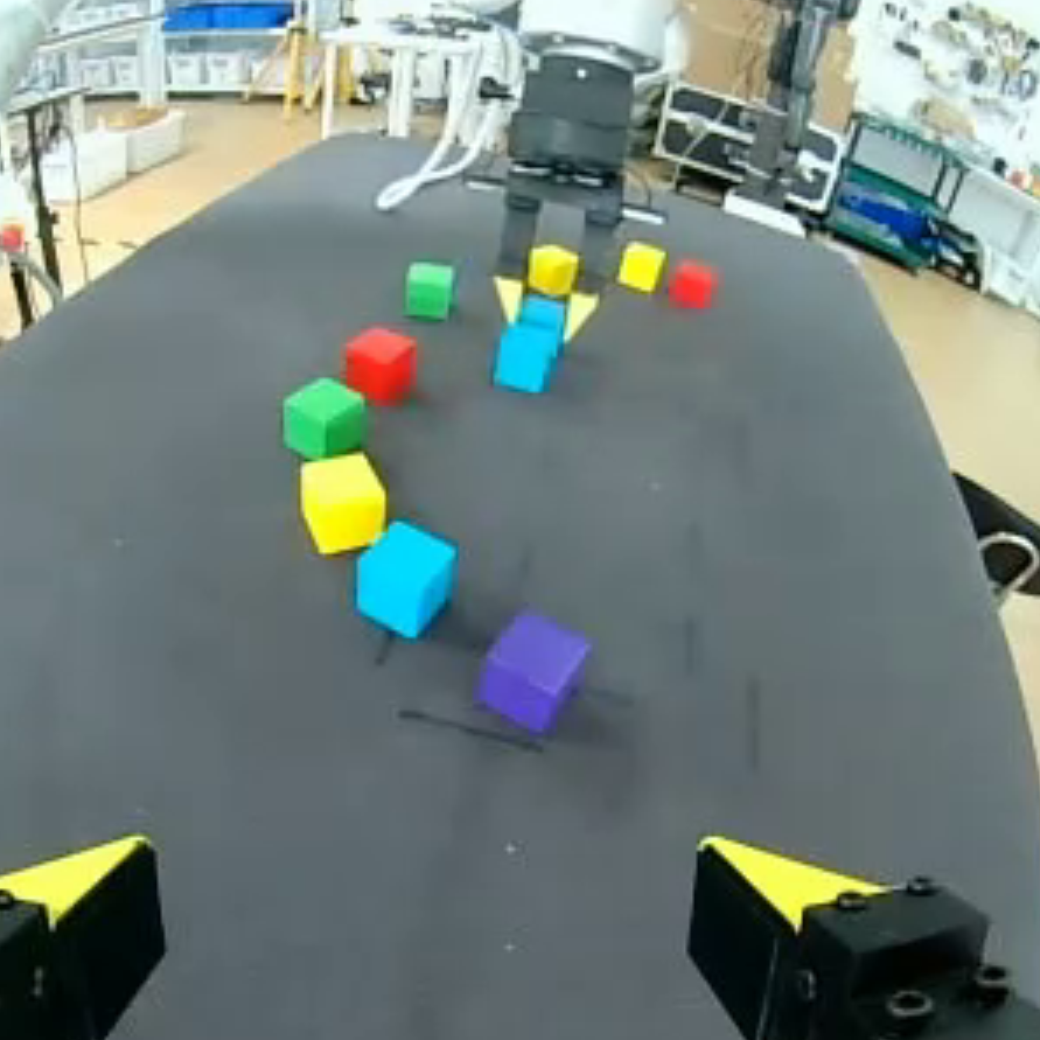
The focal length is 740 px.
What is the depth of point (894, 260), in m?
2.984
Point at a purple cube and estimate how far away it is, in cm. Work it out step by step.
Pixel: (537, 660)
Opposite edges: (508, 715), (553, 624)
Apparent size = sqrt((553 - 508)**2 + (715 - 624)**2) = 102 px
Physical size ~ 3.8 cm
Depth = focal length * physical size / apparent size = 740 * 3.8 / 102 = 27.6 cm
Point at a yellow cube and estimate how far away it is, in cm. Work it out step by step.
Pixel: (341, 495)
Opposite edges: (335, 460), (351, 546)
Apparent size = sqrt((351 - 335)**2 + (546 - 460)**2) = 87 px
Physical size ~ 3.9 cm
Depth = focal length * physical size / apparent size = 740 * 3.9 / 87 = 33.2 cm
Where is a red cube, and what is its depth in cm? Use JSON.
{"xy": [379, 355], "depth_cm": 40.2}
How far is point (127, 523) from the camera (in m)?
0.337
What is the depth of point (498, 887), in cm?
24.0
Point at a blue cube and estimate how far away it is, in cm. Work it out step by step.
Pixel: (404, 583)
Opposite edges: (380, 625), (426, 534)
Apparent size = sqrt((426 - 380)**2 + (625 - 534)**2) = 102 px
Physical size ~ 4.2 cm
Depth = focal length * physical size / apparent size = 740 * 4.2 / 102 = 30.5 cm
